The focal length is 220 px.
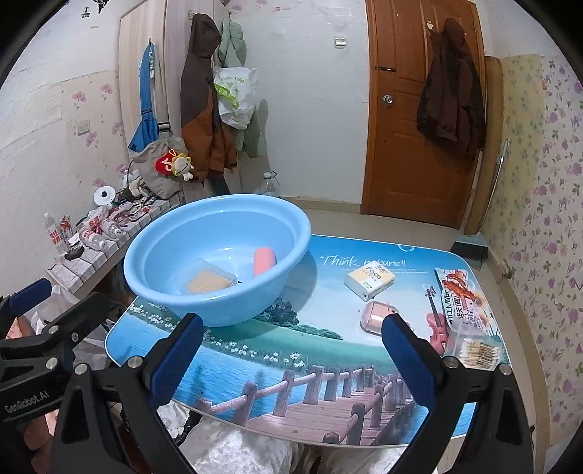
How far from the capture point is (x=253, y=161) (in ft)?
5.364

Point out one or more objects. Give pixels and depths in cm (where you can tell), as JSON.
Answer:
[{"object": "snack packet", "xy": [461, 295], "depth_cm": 27.6}, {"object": "small picture-printed table", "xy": [292, 346], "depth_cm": 24.1}, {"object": "white tissue pack", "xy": [370, 281], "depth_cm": 29.8}, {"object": "light blue basin", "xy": [153, 284]}, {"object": "pink case", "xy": [377, 315], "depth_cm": 24.1}, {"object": "pink roll", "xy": [264, 261], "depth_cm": 32.8}]

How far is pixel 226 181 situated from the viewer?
4.812ft

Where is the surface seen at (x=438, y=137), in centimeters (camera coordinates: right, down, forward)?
(96.6, -74.0, 109.6)

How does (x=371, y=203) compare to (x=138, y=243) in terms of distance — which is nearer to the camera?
(x=138, y=243)

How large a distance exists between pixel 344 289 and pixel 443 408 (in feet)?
0.911

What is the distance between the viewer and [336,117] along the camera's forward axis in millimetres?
1305

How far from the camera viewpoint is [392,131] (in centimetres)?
124.6

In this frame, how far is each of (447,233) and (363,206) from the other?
0.733 m

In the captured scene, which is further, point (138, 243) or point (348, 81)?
point (348, 81)

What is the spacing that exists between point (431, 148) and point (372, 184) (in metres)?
0.533

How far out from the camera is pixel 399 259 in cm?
37.3

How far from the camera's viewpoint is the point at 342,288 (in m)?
0.319

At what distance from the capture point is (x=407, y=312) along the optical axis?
0.896 ft

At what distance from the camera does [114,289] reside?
82.6cm

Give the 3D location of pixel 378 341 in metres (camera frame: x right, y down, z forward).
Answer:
(0.104, 0.110, 0.240)

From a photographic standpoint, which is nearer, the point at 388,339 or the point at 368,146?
the point at 388,339

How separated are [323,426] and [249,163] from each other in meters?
1.757
